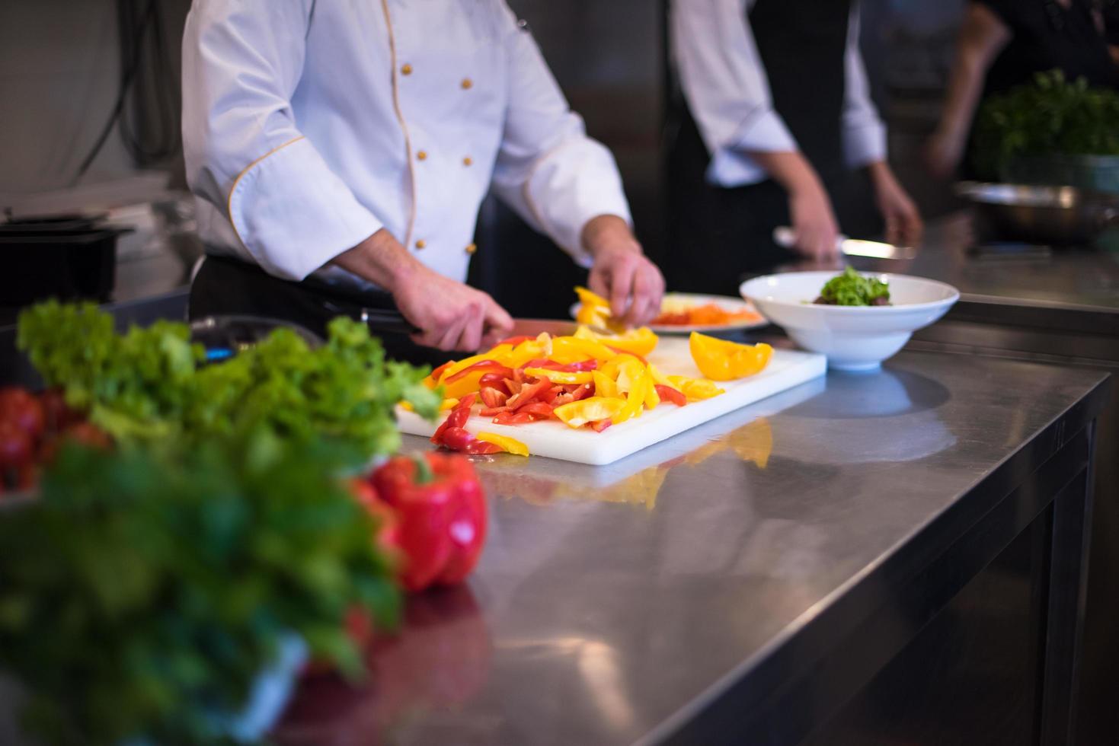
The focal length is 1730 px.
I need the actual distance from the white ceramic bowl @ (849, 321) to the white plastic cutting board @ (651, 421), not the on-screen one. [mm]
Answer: Roughly 305 mm.
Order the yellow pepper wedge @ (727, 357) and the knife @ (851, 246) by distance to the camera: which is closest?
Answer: The yellow pepper wedge.
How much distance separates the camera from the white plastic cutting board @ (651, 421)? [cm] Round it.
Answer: Roughly 151 cm.
